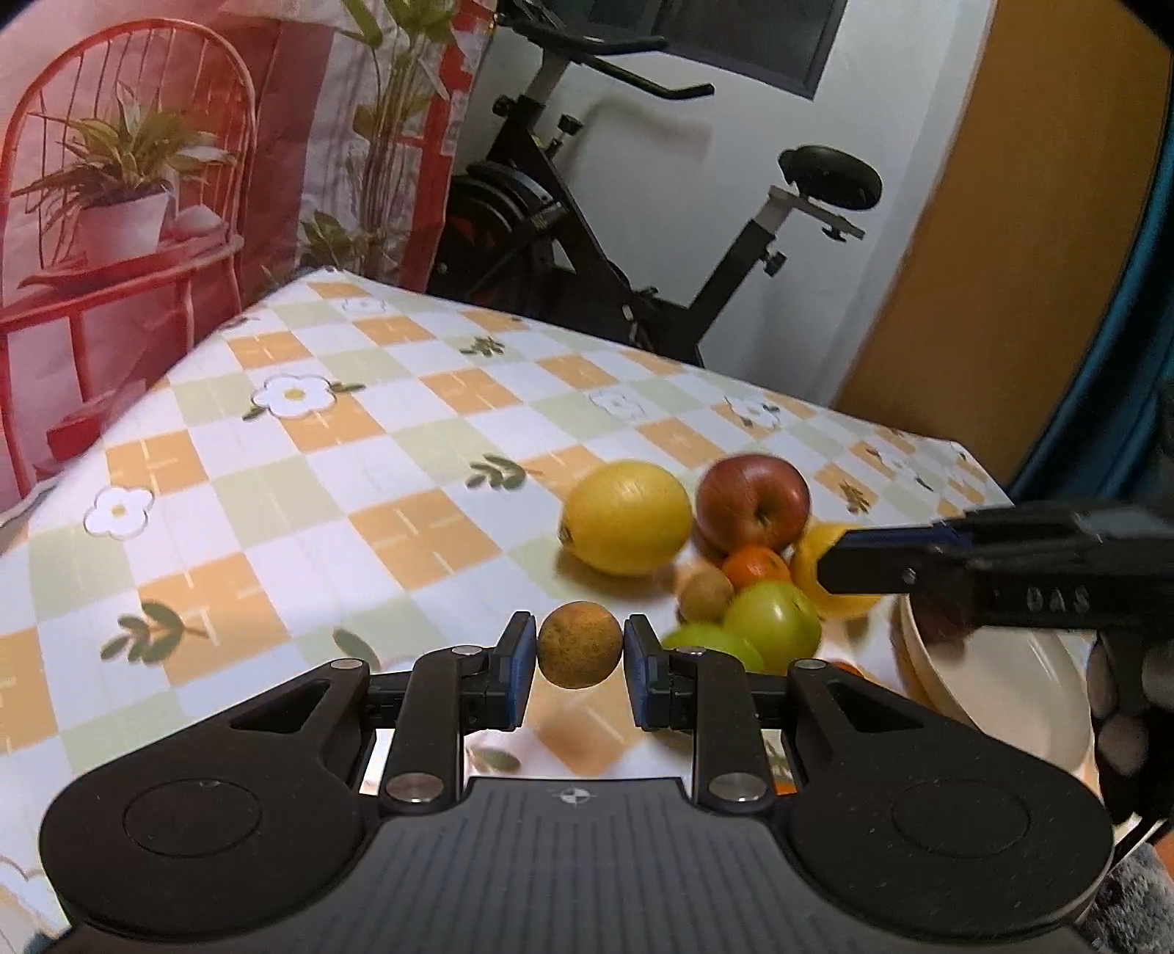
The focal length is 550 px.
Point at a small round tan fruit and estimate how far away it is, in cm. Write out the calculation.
Location: (580, 637)
Edges: (580, 601), (580, 687)
Span in pixels = 687 - 601 = 86 px
True span ~ 2.2 cm
Depth = focal length * true span / span in pixels = 550 * 2.2 / 86 = 14.1 cm
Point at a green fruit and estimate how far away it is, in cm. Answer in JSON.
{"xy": [772, 614], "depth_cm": 21.0}
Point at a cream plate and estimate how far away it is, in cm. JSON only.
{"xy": [1012, 684], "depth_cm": 25.4}
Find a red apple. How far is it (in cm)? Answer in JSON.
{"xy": [752, 498], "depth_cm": 26.4}
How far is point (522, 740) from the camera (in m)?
0.179
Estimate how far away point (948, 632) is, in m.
0.256
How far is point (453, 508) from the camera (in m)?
0.259
